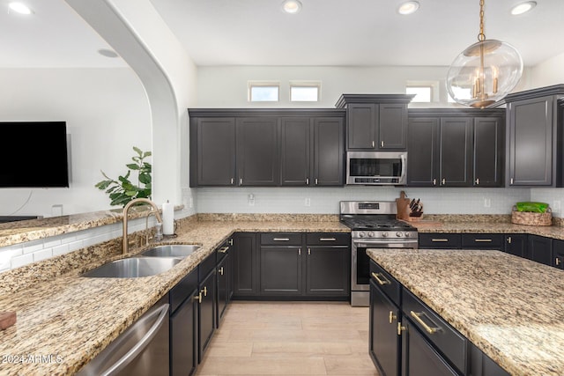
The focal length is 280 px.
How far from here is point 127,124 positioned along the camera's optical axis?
157 inches

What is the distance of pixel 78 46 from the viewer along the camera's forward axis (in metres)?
3.43

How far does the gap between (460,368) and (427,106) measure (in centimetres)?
381

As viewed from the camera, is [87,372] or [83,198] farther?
[83,198]

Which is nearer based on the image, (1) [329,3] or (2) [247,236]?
(1) [329,3]

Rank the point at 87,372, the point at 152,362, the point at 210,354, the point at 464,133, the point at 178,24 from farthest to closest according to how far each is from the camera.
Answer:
the point at 464,133, the point at 178,24, the point at 210,354, the point at 152,362, the point at 87,372

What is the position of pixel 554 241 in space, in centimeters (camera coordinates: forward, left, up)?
(300, -295, -58)

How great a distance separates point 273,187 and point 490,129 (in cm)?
297

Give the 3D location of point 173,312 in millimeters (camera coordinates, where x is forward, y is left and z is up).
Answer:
(1578, 620, -708)

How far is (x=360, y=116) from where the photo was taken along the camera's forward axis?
3.56 metres

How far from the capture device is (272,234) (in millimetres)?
3432

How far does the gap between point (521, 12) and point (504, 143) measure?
61.6 inches

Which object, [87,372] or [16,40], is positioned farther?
[16,40]

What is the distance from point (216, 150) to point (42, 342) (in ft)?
9.85

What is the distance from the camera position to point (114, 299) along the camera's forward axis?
48.0 inches

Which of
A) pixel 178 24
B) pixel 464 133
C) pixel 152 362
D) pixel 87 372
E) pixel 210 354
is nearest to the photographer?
pixel 87 372

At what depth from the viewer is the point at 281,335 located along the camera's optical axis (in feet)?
8.82

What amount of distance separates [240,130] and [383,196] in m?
2.24

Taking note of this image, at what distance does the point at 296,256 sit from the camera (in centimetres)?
342

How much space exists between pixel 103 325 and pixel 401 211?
12.3ft

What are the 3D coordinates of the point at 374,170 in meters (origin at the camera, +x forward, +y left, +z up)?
(3.59, -1.20, 0.23)

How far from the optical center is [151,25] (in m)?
2.63

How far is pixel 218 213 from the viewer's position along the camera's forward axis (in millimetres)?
4008
